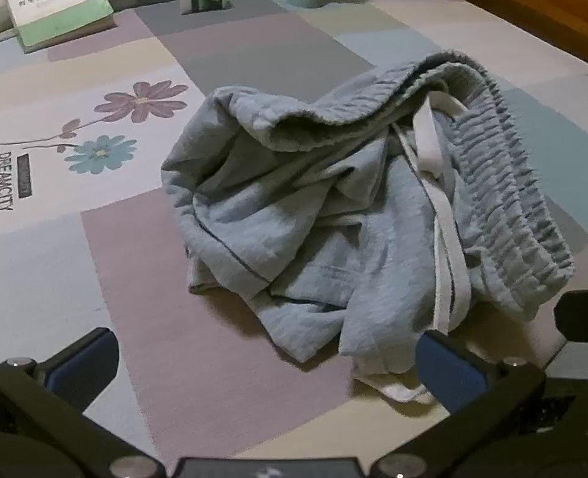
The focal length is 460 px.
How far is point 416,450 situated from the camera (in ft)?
0.21

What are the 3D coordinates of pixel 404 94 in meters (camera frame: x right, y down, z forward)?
(0.066, -0.085, 0.257)

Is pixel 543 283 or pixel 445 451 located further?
pixel 543 283

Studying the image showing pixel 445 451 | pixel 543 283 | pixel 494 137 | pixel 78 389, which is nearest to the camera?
pixel 445 451

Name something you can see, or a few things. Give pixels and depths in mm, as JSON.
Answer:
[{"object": "patchwork bed sheet", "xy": [28, 242], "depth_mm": 324}]

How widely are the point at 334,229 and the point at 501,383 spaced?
194 millimetres

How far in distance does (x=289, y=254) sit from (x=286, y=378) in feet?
0.25

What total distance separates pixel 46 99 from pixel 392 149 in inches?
17.33

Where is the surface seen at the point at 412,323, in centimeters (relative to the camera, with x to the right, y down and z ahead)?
(6.3, 4.5, 23.5)

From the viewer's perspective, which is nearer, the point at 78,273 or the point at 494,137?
the point at 494,137

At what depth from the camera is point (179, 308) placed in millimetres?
294

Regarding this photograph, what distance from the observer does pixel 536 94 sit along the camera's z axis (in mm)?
567

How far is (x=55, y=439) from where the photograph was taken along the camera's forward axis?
6.2 centimetres

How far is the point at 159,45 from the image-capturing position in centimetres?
60.2

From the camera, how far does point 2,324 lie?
266 millimetres

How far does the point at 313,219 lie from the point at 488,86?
5.69 inches

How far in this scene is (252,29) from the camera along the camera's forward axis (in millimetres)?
654

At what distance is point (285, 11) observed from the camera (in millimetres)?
718
